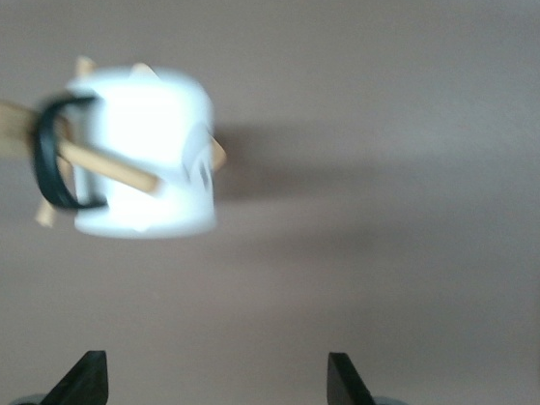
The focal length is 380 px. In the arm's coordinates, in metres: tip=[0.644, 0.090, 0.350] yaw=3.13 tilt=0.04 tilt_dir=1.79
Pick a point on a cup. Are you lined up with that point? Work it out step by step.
Cup: at (147, 155)
Going straight down, the gripper lands at: (232, 243)
Error right in the picture ≈ -0.041 m
Error up in the picture ≈ 0.100 m
Picture right, in the arm's axes = (cos(yaw), sin(yaw)) = (cos(3.13), sin(3.13)) = (-1.000, 0.012)
Picture up, in the arm's axes = (-sin(yaw), cos(yaw)) = (-0.012, -1.000)
Move = error right × picture right + error up × picture up = -0.041 × (-1.000, 0.012) + 0.100 × (-0.012, -1.000) = (0.040, -0.100) m
Goal = tip + move = (0.644, 0.090) + (0.040, -0.100) = (0.684, -0.010) m
Distance to move = √(0.040² + (-0.100)²) = 0.108 m
Lined up (within 0.02 m)? 0.108 ≥ 0.02, so no
